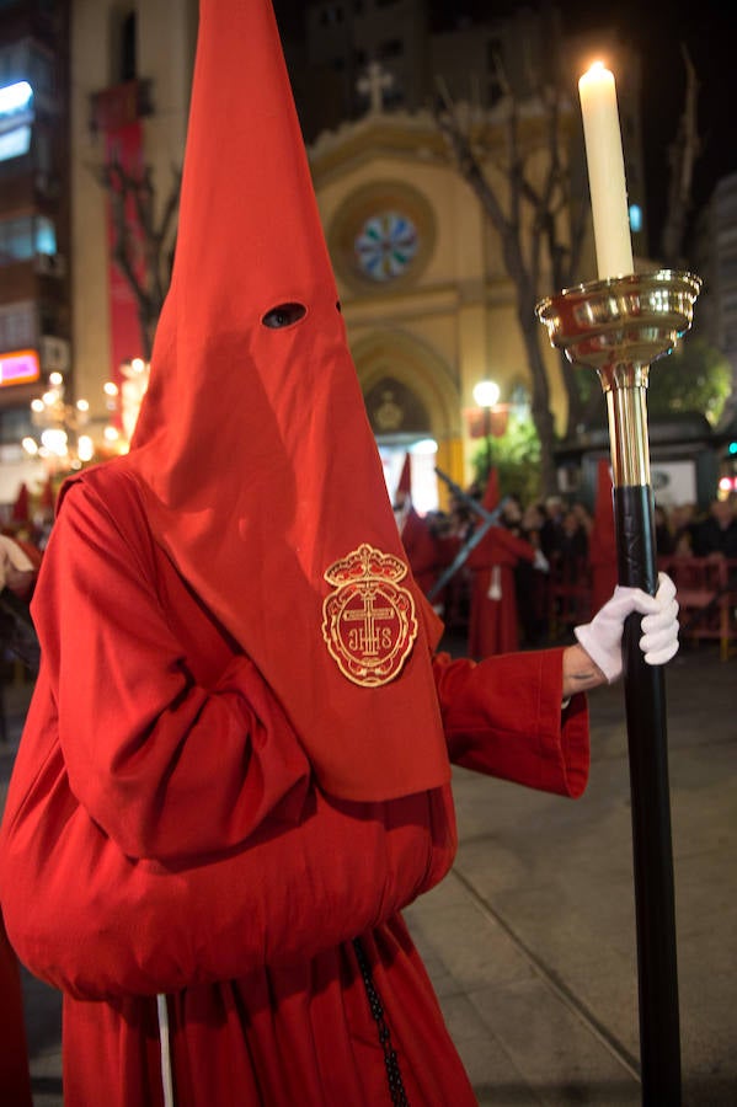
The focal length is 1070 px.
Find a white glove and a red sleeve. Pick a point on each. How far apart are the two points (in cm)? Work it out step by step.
White glove: pixel (652, 627), depth ≈ 114.4 cm
Red sleeve: pixel (151, 701), depth ≈ 108.9 cm
Offset in the image plane ≈ 52.8 cm
Depth offset = 114.4 - 108.9 = 5.5 cm
Total distance = √(offset in the image plane² + depth offset²) = √(52.8² + 5.5²) = 53.1 cm
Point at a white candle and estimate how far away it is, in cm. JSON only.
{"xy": [605, 172], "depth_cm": 114.5}
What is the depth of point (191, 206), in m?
1.161
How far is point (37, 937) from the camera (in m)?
1.110
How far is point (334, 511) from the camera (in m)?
1.141
